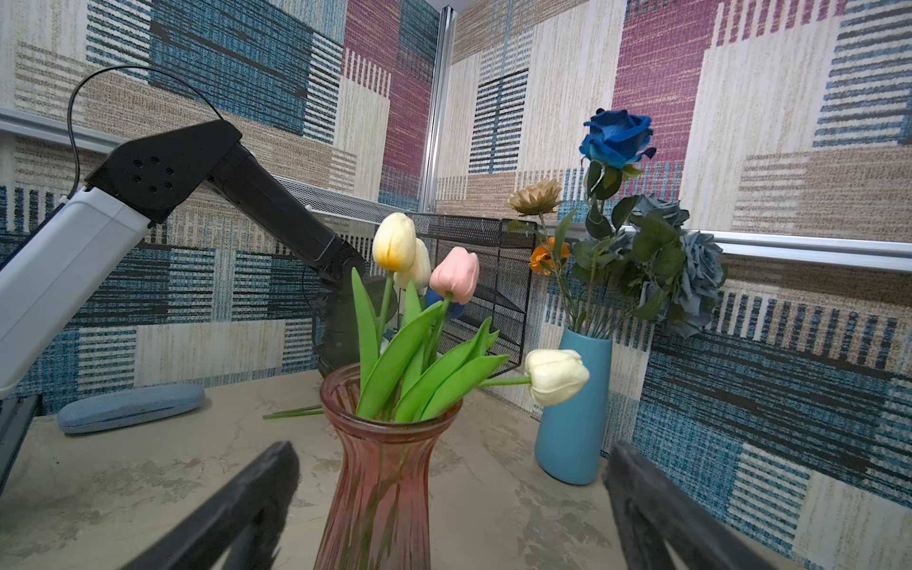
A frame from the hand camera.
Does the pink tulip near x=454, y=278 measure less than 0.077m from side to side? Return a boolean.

True

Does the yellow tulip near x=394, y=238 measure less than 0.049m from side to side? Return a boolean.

True

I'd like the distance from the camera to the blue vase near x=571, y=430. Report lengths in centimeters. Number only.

48.4

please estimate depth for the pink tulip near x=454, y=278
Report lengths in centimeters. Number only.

24.2

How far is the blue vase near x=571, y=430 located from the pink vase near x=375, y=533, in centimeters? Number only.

36.6

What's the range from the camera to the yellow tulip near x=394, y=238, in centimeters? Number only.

24.7

